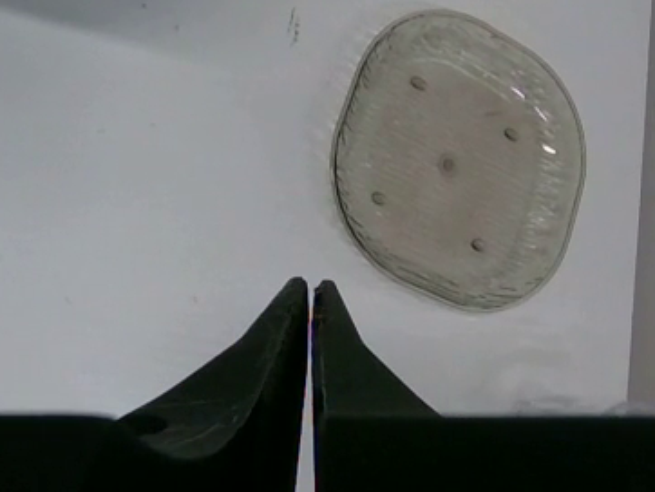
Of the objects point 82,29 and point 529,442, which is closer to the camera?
point 529,442

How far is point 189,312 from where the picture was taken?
31.3cm

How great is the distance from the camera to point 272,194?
0.33 meters

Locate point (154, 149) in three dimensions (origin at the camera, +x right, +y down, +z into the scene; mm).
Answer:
(-75, -43, 309)

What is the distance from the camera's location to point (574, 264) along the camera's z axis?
0.40 metres

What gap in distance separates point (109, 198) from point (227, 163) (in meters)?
0.05

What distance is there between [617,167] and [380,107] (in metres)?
0.16

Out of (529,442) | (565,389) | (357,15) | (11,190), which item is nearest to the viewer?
(529,442)

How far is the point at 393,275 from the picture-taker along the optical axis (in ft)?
1.16

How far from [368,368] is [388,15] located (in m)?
0.29

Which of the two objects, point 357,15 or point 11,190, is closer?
point 11,190

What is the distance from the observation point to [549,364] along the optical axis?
0.39 meters

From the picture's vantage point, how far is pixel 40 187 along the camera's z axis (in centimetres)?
29.1

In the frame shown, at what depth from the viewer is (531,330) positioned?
384 mm

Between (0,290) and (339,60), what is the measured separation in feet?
0.61

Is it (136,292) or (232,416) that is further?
(136,292)

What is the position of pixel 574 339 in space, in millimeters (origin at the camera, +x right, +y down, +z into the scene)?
(138, 52, 396)

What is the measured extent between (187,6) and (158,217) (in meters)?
0.10

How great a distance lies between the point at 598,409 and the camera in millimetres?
401

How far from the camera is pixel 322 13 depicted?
1.128 feet

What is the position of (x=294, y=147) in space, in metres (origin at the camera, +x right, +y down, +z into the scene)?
(-0.016, -0.047, 0.335)

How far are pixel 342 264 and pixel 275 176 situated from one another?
5.3 centimetres

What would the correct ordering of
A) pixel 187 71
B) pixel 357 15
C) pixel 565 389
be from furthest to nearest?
pixel 565 389, pixel 357 15, pixel 187 71
